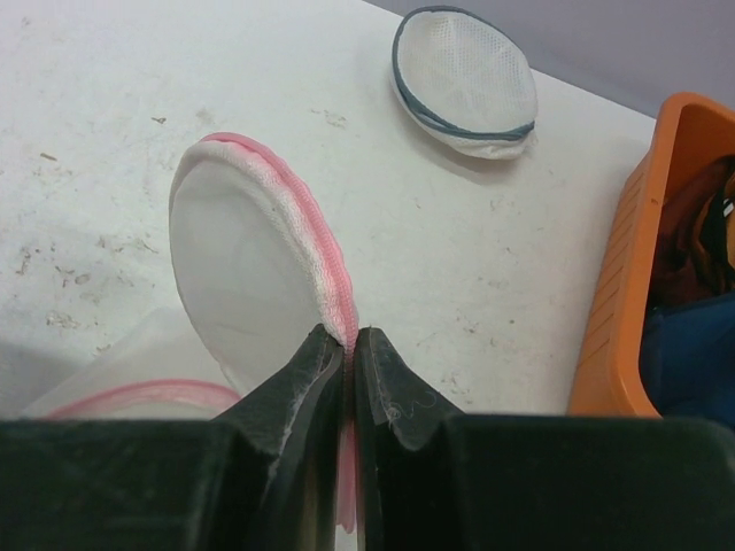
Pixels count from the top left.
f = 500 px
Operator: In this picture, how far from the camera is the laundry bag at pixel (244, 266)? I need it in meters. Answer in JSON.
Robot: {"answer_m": 0.178}
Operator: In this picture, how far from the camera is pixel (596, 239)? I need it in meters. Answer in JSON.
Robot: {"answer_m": 0.505}
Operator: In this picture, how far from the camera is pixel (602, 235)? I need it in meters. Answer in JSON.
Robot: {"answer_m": 0.510}
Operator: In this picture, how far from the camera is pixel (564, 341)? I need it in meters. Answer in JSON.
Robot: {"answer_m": 0.432}
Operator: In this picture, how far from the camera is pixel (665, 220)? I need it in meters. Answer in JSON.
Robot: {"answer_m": 0.479}
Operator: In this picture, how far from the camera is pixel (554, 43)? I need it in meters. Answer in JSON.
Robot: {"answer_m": 0.627}
